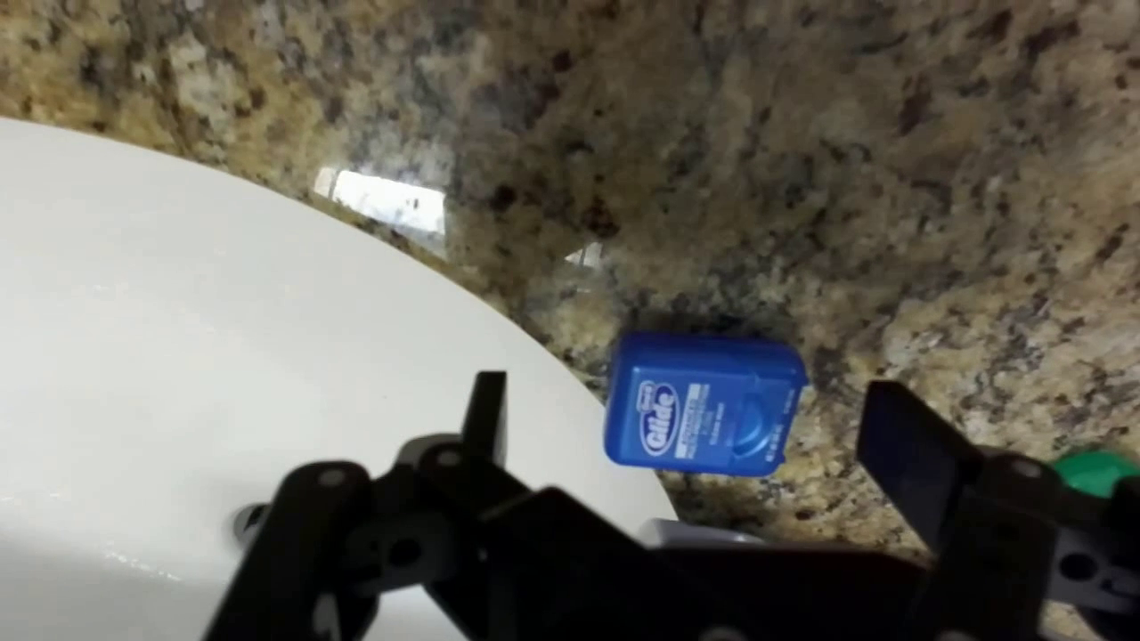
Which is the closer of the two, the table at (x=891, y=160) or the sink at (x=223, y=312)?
table
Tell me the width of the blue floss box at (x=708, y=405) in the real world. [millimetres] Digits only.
50
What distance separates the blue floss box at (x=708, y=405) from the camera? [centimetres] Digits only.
17.7
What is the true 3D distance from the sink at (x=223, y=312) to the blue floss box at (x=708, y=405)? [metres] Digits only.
0.141
